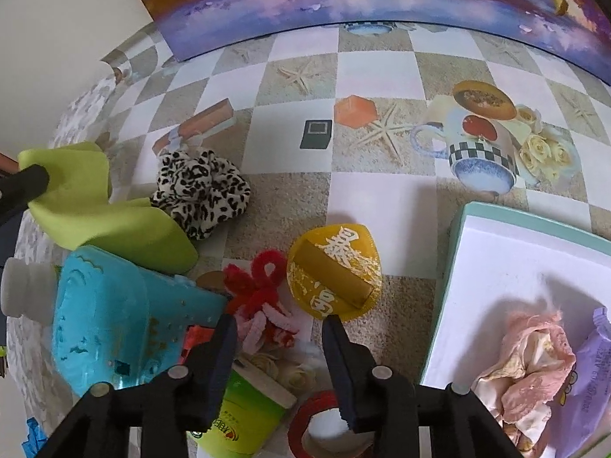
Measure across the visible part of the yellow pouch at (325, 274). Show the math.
Physical span ≈ 4.9 cm
Endpoints: (287, 281), (381, 266)
Span in pixels = √((381 - 287)² + (281 - 266)²) = 95 px
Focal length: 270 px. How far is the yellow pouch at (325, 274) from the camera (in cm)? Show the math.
Distance = focal length × physical span / span in pixels = 270 × 4.9 / 95 = 13.9 cm
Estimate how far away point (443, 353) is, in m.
0.115
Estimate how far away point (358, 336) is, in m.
0.138
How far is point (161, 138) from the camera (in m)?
0.239
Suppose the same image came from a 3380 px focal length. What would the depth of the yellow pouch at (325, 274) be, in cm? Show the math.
Distance = focal length × physical span / span in pixels = 3380 × 4.9 / 95 = 174.3 cm
